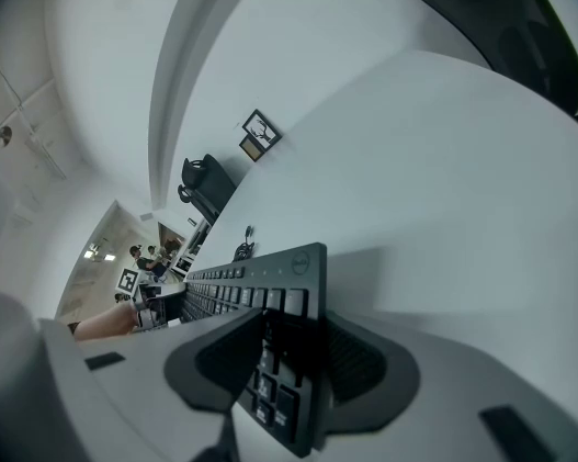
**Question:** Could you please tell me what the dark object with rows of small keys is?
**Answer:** A computer keyboard.

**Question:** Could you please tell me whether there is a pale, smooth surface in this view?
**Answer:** Yes, a pale, smooth surface fills much of the view.

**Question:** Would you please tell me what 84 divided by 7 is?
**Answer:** Twelve.

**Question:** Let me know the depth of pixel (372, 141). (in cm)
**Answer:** 18.1 centimeters

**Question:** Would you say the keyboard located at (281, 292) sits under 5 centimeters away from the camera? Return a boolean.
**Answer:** False

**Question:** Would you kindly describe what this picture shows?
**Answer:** A gripper's two dark fingertips are around one end of a black keyboard at a white surface, with a bag-like dark object, small framed pictures and people in the background.

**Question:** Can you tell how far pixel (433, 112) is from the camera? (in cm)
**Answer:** 12.1 centimeters

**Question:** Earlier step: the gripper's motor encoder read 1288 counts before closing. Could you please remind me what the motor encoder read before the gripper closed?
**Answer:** The motor encoder read 1288 counts.

